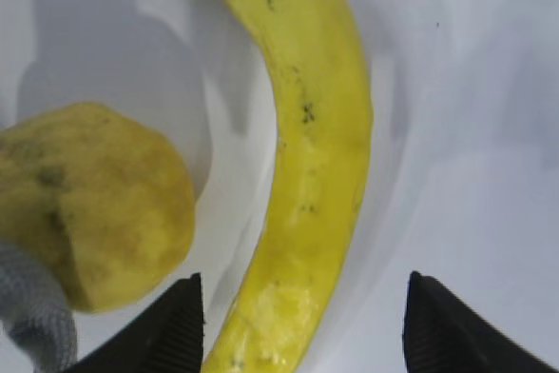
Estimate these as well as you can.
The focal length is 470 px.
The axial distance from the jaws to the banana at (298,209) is 5.0 cm.
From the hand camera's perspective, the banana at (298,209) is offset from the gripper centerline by 0.5 cm up.
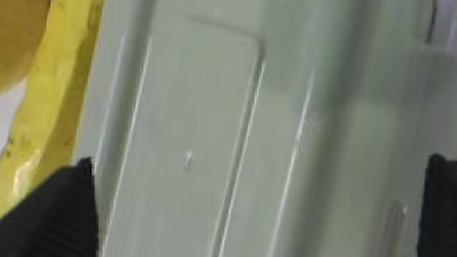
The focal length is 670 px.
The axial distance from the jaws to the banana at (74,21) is 13.2 cm.
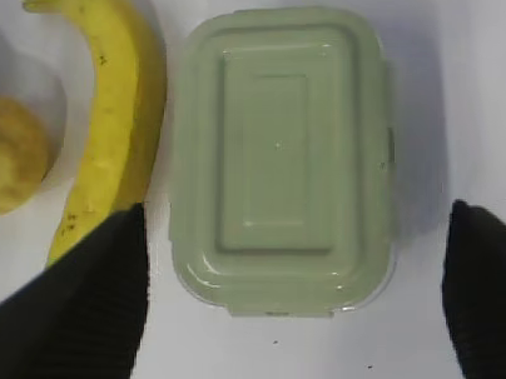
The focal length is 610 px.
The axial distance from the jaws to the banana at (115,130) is 20.3 cm.
